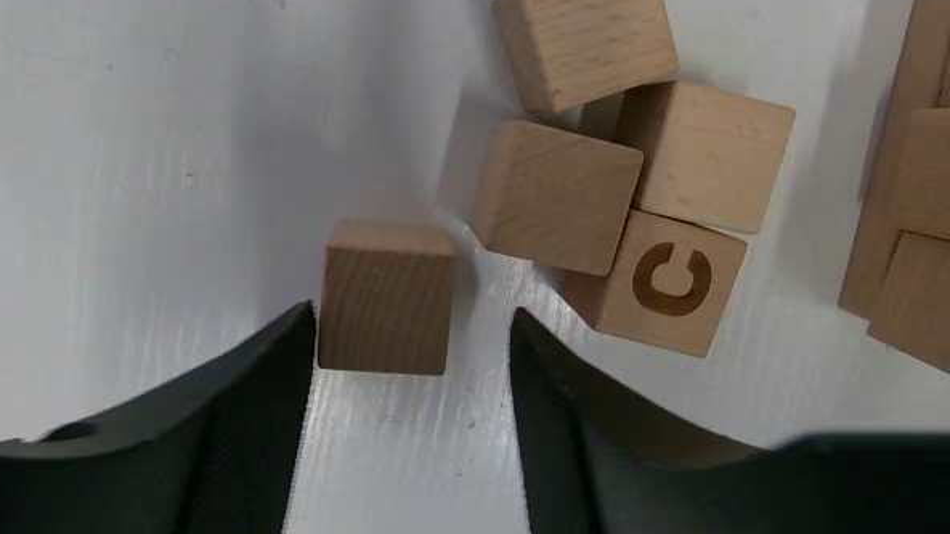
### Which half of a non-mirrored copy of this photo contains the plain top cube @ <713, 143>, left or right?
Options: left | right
right

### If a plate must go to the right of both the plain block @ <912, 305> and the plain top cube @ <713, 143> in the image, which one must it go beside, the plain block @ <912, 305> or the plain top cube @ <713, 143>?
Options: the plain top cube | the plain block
the plain block

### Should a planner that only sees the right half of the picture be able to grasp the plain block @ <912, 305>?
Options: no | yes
yes

